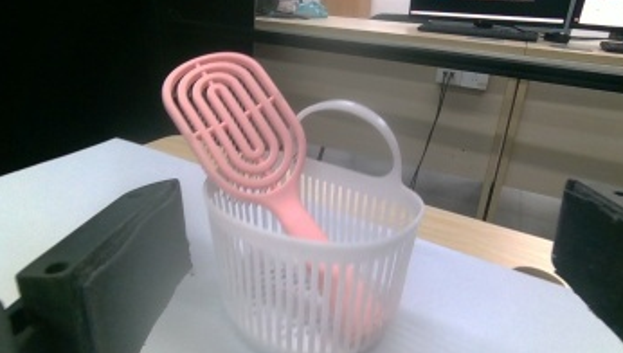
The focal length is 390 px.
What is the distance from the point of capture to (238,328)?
26.4 cm

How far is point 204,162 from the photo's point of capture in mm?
254

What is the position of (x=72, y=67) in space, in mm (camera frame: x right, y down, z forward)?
(-783, -360, 1319)

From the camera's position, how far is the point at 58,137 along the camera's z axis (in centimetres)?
134.5

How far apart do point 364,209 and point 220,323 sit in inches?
4.91

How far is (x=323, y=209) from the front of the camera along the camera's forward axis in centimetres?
29.3

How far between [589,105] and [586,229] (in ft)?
4.39

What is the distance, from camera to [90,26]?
1.33 metres

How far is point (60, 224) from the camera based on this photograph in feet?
1.23

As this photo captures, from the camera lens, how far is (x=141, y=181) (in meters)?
0.46

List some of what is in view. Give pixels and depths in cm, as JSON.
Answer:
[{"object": "basket", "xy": [314, 283], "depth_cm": 20.8}]

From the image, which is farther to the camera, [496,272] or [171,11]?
[171,11]

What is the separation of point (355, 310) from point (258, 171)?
109mm

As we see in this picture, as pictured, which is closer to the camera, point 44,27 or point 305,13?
point 44,27

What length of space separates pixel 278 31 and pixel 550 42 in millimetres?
919

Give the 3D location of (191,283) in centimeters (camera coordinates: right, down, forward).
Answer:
(-9.1, 8.1, 30.5)

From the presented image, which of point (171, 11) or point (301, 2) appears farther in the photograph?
point (301, 2)

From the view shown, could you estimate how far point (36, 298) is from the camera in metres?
0.05
